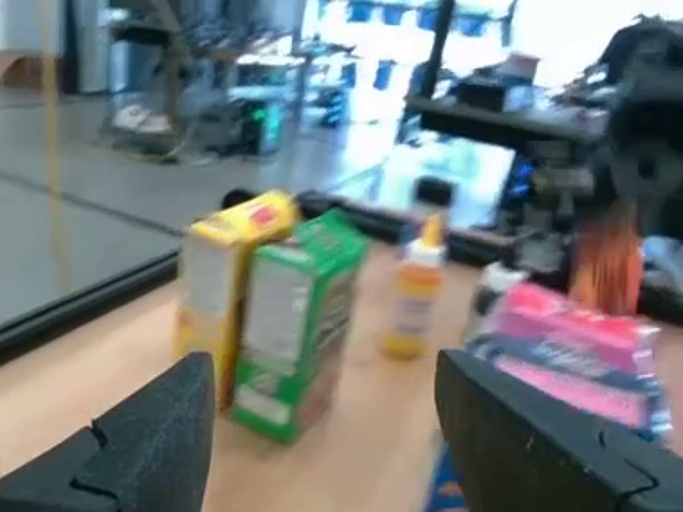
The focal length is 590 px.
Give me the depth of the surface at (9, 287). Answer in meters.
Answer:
Around 2.204 meters
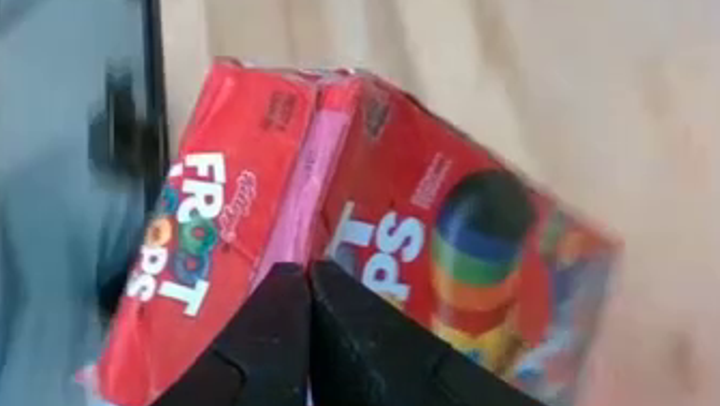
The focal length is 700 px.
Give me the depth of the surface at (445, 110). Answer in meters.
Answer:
Around 0.373 meters
